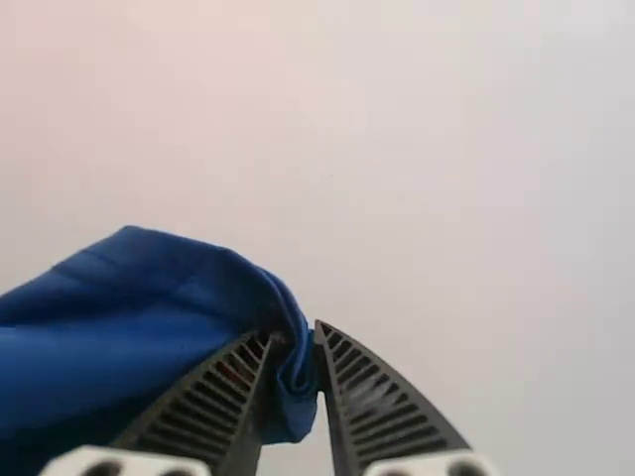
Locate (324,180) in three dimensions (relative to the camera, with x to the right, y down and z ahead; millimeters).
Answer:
(-2, -51, 397)

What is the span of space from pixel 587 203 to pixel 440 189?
0.140m

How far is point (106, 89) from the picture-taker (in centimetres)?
39.2

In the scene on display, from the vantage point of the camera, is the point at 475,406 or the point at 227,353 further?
the point at 475,406

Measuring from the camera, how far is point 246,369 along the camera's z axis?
0.104 metres

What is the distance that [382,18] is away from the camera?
1.376ft

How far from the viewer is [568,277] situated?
409mm

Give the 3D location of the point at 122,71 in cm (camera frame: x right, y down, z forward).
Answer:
(-18.0, -14.6, 39.5)

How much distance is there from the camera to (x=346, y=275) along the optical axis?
389 millimetres

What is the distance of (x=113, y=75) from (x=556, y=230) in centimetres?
41.9

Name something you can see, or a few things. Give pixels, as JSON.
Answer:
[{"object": "blue shirt", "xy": [128, 316]}]

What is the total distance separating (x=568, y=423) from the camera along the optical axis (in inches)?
15.73

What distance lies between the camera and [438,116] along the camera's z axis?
0.412 meters

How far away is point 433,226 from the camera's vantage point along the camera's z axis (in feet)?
1.315

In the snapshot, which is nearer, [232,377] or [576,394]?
[232,377]

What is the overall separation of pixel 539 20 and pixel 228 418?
470 millimetres

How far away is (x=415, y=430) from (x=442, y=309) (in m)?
0.321

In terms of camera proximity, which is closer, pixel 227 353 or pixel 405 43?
pixel 227 353
